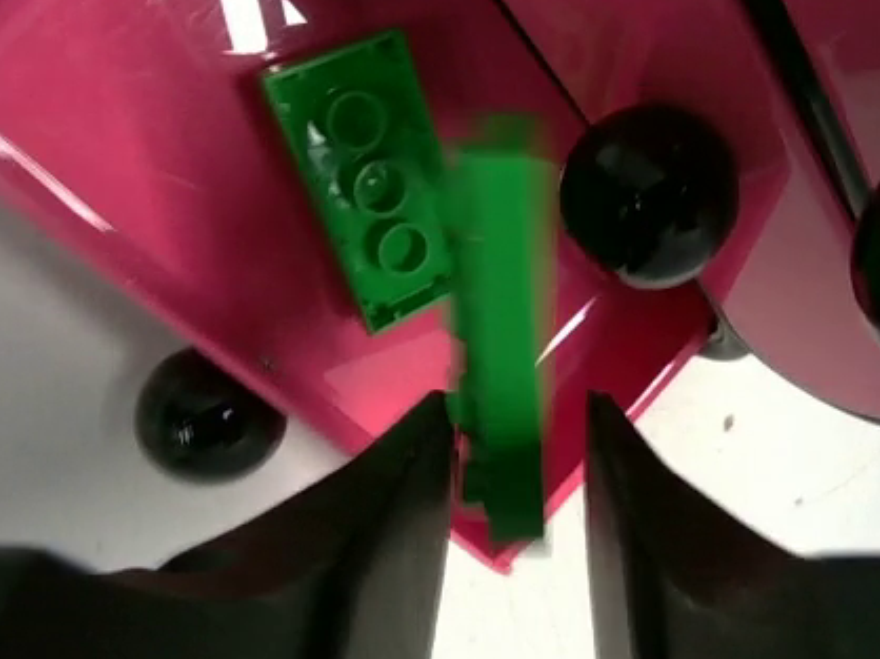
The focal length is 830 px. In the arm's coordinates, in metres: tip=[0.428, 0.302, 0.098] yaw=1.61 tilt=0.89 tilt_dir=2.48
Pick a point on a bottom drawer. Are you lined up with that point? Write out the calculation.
Bottom drawer: at (131, 116)
Where the gripper would land, going straight down: (360, 333)
Error right in the picture: about -0.044 m
Error up in the picture: about 0.051 m
Picture right, in the arm's axes = (cos(yaw), sin(yaw)) = (cos(1.61), sin(1.61)) = (-0.039, 0.999)
Picture up, in the arm's axes = (-sin(yaw), cos(yaw)) = (-0.999, -0.039)
Move = error right * picture right + error up * picture up = -0.044 * (-0.039, 0.999) + 0.051 * (-0.999, -0.039) = (-0.049, -0.046) m
New position = tip + move = (0.428, 0.302) + (-0.049, -0.046) = (0.379, 0.256) m
Distance to move = sqrt((-0.049)^2 + (-0.046)^2) = 0.067 m
Lined up (within 0.02 m)? 0.067 >= 0.02, so no
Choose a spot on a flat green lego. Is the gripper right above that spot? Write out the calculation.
Flat green lego: at (361, 177)
Where the gripper would land, going straight down: (360, 333)
Error right in the picture: about -0.001 m
Error up in the picture: about 0.037 m
Picture right, in the arm's axes = (cos(yaw), sin(yaw)) = (cos(1.61), sin(1.61)) = (-0.039, 0.999)
Picture up, in the arm's axes = (-sin(yaw), cos(yaw)) = (-0.999, -0.039)
Move = error right * picture right + error up * picture up = -0.001 * (-0.039, 0.999) + 0.037 * (-0.999, -0.039) = (-0.037, -0.002) m
New position = tip + move = (0.428, 0.302) + (-0.037, -0.002) = (0.391, 0.300) m
Distance to move = sqrt((-0.037)^2 + (-0.002)^2) = 0.037 m
Lined up (within 0.02 m)? 0.037 >= 0.02, so no
